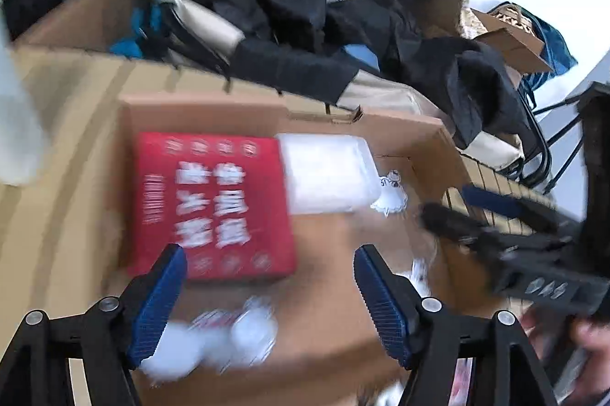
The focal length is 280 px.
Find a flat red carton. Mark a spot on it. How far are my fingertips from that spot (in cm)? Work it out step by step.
Where the fingertips would meet: pixel (268, 248), depth ~ 13.1 cm
Flat red carton: pixel (213, 206), depth ~ 18.4 cm
Ahead = object depth - fingertip depth = 18.4 - 13.1 = 5.3 cm
Right of the fingertips ~ -3.6 cm
Down from the fingertips ~ -1.3 cm
Distance = sqrt(ahead**2 + right**2 + down**2) = sqrt(5.3**2 + (-3.6)**2 + (-1.3)**2) = 6.5 cm
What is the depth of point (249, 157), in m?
0.207
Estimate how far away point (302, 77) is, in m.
0.358
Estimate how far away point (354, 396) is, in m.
0.125
